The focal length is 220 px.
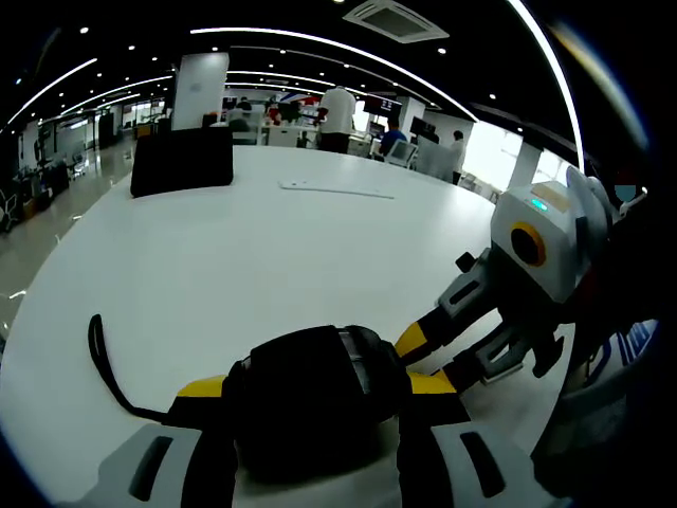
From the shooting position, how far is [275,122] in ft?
10.034

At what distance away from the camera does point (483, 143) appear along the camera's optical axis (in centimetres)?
414.6

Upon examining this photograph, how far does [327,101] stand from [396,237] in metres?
3.104

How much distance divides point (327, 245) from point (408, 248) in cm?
13.8

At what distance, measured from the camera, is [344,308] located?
0.696 feet

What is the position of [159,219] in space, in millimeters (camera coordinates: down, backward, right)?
(-71, -269, -251)

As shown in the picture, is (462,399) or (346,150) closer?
(462,399)

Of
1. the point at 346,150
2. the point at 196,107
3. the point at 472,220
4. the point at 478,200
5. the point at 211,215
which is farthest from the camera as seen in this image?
the point at 196,107

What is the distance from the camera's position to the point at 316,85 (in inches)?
199.04

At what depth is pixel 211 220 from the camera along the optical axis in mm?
290

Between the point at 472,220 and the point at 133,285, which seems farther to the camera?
the point at 472,220

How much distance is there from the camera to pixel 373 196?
0.526 m

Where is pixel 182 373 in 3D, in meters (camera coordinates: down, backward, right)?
(0.077, -0.126, -0.103)

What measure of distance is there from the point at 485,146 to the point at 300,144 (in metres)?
4.819

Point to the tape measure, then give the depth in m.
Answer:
(318, 418), 0.062 m

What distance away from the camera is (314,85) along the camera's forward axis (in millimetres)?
5056

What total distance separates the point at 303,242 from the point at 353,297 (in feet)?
0.343

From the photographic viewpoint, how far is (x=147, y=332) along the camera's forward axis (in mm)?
139
